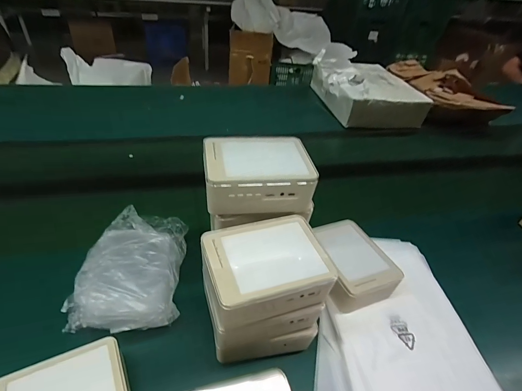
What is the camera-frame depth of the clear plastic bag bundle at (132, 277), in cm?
47.9
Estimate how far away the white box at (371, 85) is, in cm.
108.6
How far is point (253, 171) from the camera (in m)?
0.376
